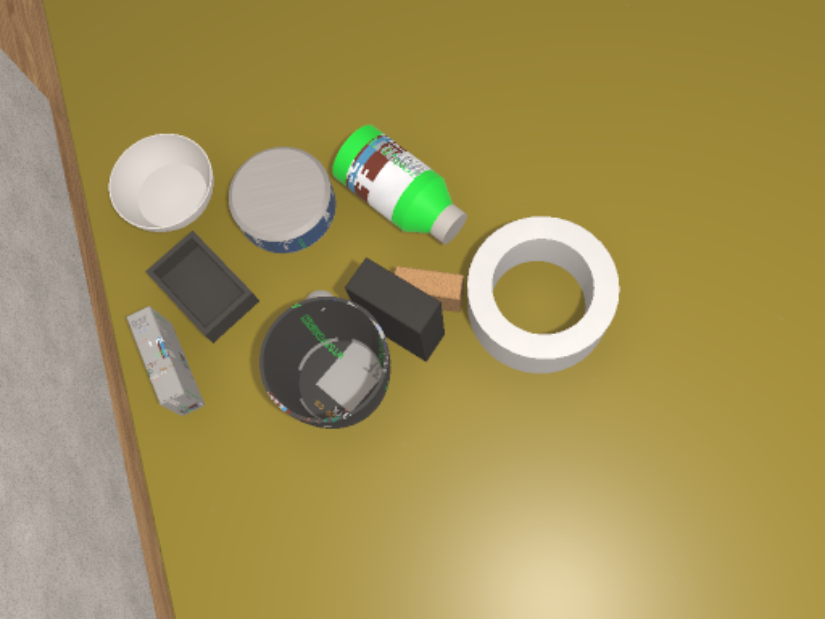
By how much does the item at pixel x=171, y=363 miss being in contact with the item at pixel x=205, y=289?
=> 14 mm
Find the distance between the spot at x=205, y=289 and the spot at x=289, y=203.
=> 101 mm
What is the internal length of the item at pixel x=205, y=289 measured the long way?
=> 68 mm
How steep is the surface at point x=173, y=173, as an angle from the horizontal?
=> 1 deg
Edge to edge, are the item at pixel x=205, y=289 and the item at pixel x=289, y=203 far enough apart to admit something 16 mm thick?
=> yes
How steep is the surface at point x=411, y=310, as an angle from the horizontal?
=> 0 deg
